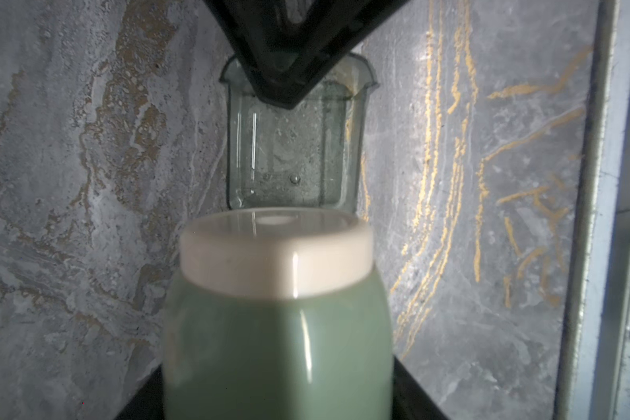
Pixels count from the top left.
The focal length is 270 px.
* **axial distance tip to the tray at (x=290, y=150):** 0.058 meters
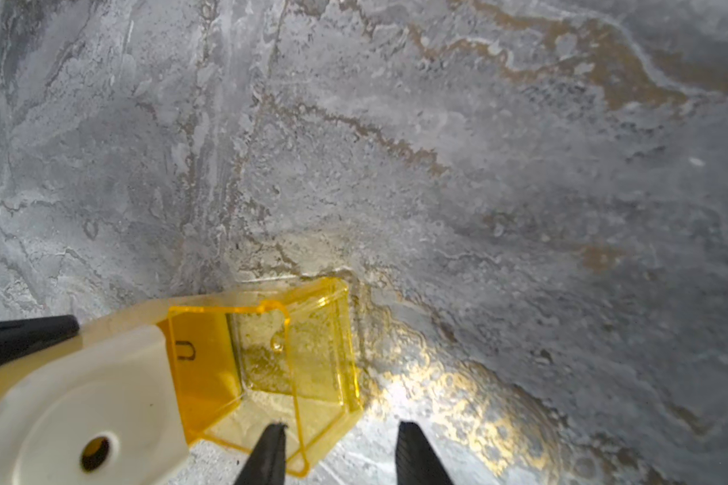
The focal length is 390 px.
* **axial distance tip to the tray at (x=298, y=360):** 0.036 meters
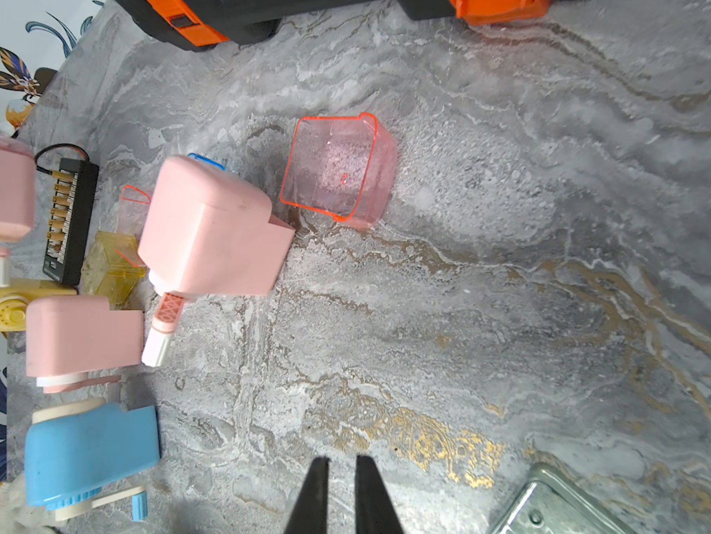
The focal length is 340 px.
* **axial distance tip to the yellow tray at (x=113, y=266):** 0.231 meters
